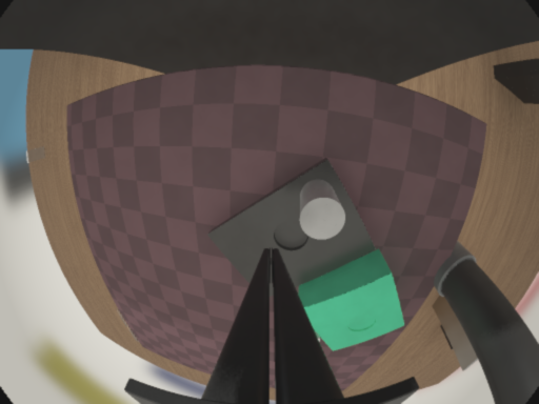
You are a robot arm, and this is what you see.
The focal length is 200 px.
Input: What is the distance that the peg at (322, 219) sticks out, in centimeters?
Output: 5.9 centimeters
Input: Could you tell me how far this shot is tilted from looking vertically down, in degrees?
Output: 22 degrees
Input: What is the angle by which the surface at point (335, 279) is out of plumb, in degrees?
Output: 0 degrees
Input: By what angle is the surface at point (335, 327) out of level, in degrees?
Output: 0 degrees
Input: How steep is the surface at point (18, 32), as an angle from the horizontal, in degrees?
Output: 90 degrees
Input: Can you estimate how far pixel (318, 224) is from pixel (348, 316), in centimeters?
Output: 16.0 centimeters
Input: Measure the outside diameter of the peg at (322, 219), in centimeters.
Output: 3.8 centimeters
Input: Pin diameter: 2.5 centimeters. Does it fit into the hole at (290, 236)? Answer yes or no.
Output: yes
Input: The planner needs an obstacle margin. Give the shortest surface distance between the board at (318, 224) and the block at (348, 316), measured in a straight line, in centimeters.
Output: 0.6 centimeters
